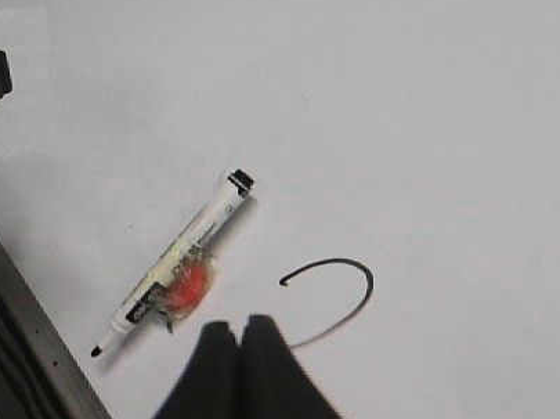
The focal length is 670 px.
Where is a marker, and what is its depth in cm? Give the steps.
Position in the image: (232, 190)
Edges: (96, 356), (246, 175)
Size in pixels = √((246 − 96)² + (356 − 175)²) = 235 px
True size ≈ 13.3 cm
Depth = focal length × true size ÷ size in pixels = 670 × 13.3 ÷ 235 = 37.9 cm
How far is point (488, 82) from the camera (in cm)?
34.7
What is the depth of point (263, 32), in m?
0.46
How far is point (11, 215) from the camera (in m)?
0.52
